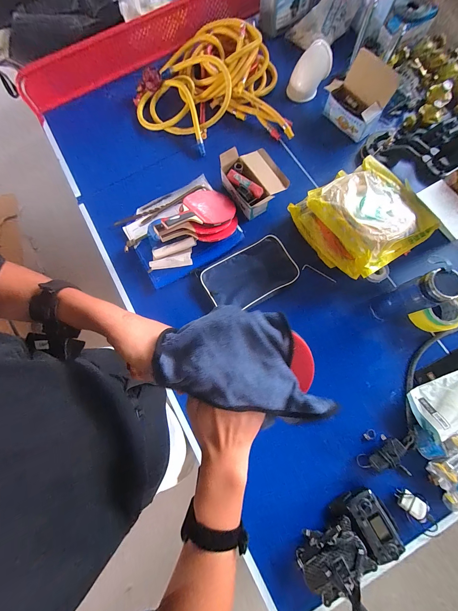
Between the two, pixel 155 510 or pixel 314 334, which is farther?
pixel 155 510

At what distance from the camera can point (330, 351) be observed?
71.7 centimetres

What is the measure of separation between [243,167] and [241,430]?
0.737 m

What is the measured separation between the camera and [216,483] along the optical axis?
285 mm

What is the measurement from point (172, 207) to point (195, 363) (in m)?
0.663

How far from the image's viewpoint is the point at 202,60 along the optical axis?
814 millimetres

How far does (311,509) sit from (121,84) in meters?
1.552

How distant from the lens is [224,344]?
0.913 ft

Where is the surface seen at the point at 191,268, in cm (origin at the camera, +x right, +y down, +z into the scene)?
(-12.0, -11.6, 76.4)

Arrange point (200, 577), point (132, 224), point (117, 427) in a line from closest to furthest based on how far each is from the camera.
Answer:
point (200, 577)
point (117, 427)
point (132, 224)

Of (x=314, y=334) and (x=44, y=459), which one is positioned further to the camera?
(x=314, y=334)

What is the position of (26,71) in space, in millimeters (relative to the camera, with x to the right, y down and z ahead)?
(-701, -809, 837)

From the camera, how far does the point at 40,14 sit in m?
0.983

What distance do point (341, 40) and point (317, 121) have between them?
1.039 feet

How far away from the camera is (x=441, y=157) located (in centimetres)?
77.4

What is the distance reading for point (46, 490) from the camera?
216 millimetres

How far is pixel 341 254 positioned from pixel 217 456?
61.1 cm

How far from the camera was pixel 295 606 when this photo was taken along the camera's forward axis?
55.0cm

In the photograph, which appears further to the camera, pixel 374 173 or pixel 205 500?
pixel 374 173

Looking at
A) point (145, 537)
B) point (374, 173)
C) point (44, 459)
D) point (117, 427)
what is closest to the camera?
point (44, 459)

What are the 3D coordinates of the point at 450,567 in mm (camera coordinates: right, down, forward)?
(1066, 1261, 1163)

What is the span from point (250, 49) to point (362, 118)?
0.416 metres

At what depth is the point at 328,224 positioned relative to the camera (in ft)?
2.087
